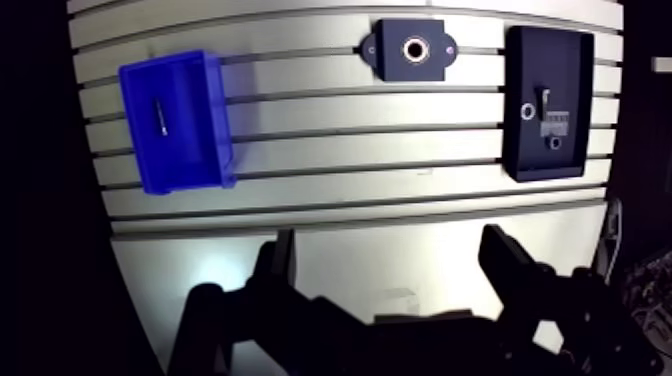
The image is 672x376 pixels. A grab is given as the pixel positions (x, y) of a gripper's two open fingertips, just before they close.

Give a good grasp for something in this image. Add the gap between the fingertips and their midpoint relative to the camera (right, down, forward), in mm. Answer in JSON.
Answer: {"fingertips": [[504, 95], [557, 91]], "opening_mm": 90, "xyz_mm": [282, -132, 448]}

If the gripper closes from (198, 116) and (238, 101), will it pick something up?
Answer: Yes

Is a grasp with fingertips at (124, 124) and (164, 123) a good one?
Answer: Yes

